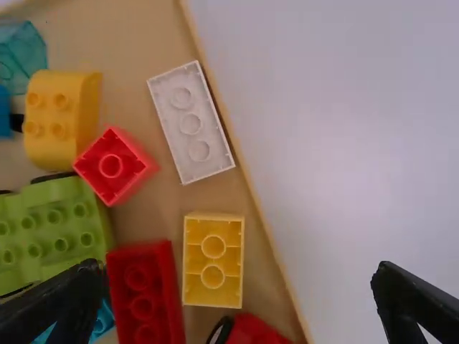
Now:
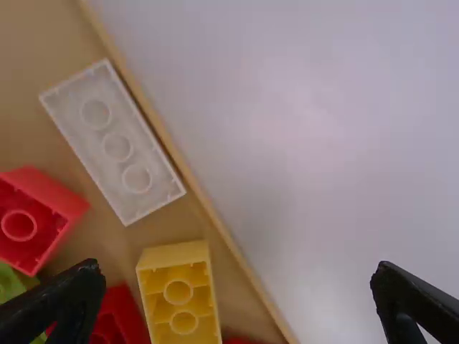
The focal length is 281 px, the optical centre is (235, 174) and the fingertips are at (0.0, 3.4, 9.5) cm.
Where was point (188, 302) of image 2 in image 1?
[220, 257]
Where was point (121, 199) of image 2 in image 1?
[184, 164]
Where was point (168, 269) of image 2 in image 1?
[209, 223]
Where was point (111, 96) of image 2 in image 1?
[195, 85]
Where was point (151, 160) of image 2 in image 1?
[213, 136]
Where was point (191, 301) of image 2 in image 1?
[222, 257]
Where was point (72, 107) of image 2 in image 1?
[166, 90]
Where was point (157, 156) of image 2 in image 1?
[218, 133]
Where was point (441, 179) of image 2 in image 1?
out of view
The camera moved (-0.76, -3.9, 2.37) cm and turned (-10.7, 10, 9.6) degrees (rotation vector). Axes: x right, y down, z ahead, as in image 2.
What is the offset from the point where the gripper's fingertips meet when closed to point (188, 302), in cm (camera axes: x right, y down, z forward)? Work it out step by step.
Same point in image 1: (220, 257)
Lens distortion: small
With the camera's turn undone = (220, 257) rotated by (10.7, -10, -9.6) degrees = (181, 209)
Disparity in y = 209 - 302 = -93 px
Pixels from centre = 209 - 174 = 35 px
Depth = (focal length * move down - pixels from centre * move ahead) / disparity = (281 * (-3.9) - 35 * 2.37) / (-93) = (-1095.9 - 82.95) / (-93) = -1178.85 / (-93) = 12.7 cm
Right of the camera = (x - centre x) * depth / focal length = (188 - 235) * 12.7 / 281 = -2.1 cm
Down from the camera = (y - centre y) * depth / focal length = (302 - 174) * 12.7 / 281 = 5.8 cm
From the fingertips = (right, down, depth) - fingertips = (-2.1, 5.8, 12.7) - (0.0, 3.4, 9.5) = (-2.1, 2.4, 3.2) cm
Would closing now pinch that exact spot? no
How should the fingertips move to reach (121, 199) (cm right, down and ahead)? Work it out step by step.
Same point in image 1: (184, 164)
Lens distortion: small
With the camera's turn undone = (184, 164) rotated by (10.7, -10, -9.6) degrees = (124, 122)
Disparity in y = 122 - 199 = -77 px
Pixels from centre = 122 - 174 = -52 px
Depth = (focal length * move down - pixels from centre * move ahead) / disparity = (281 * (-3.9) - (-52) * 2.37) / (-77) = (-1095.9 - (-123.24)) / (-77) = -972.66 / (-77) = 12.6 cm
Right of the camera = (x - centre x) * depth / focal length = (121 - 235) * 12.6 / 281 = -5.1 cm
Down from the camera = (y - centre y) * depth / focal length = (199 - 174) * 12.6 / 281 = 1.1 cm
From the fingertips = (right, down, depth) - fingertips = (-5.1, 1.1, 12.6) - (0.0, 3.4, 9.5) = (-5.1, -2.3, 3.1) cm
Would closing now pinch that exact spot? no
